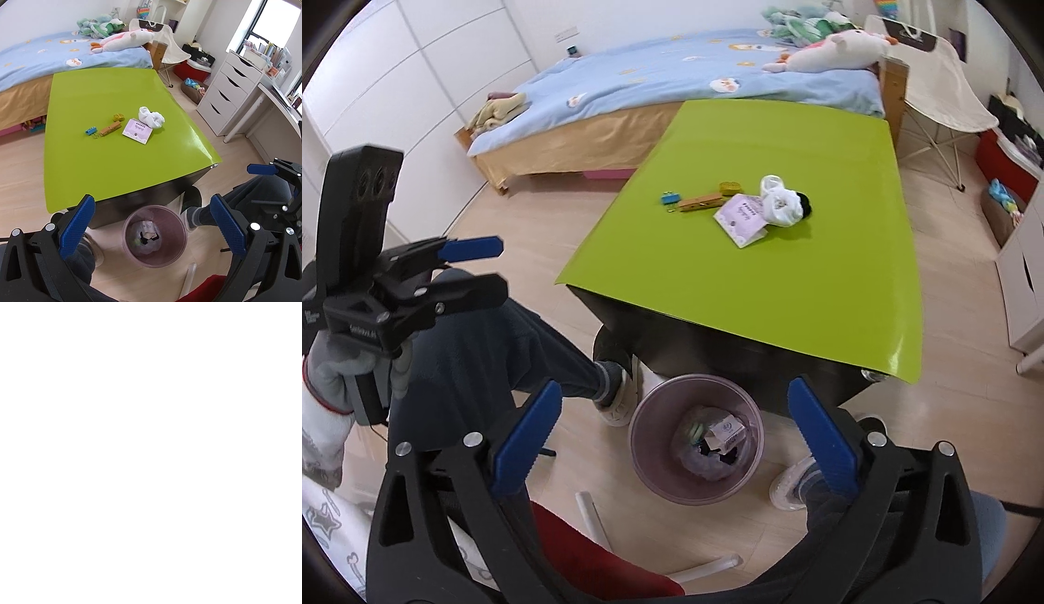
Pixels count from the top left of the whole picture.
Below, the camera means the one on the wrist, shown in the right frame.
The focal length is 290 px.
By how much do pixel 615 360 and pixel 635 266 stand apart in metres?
0.352

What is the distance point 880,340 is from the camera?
0.227 m

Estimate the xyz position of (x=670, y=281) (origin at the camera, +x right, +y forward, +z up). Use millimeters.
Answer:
(-3, 325, 23)

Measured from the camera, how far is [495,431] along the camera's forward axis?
69 millimetres

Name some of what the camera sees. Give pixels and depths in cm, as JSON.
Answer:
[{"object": "pink bin", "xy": [696, 448], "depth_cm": 53.4}]

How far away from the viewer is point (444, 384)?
7.81 inches

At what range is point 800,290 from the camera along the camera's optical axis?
0.910ft

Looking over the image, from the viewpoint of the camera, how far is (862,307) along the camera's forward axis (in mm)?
250

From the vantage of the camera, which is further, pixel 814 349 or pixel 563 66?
pixel 563 66

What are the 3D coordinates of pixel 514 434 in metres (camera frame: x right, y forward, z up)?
(-0.048, 0.070, -0.040)

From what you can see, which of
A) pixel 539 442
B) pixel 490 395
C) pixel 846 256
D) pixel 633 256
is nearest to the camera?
pixel 539 442

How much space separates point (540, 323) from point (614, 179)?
37.45 inches

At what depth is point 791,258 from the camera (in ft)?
0.983

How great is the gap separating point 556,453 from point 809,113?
3.301 ft

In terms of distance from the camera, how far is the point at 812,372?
0.904 ft

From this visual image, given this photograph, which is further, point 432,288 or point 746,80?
point 746,80

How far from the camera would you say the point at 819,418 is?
8.1cm

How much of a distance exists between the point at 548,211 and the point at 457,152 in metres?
1.154
